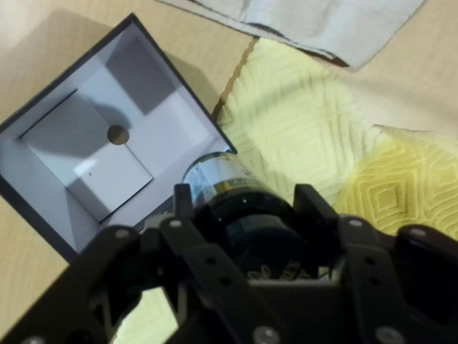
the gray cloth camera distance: 33.4 centimetres
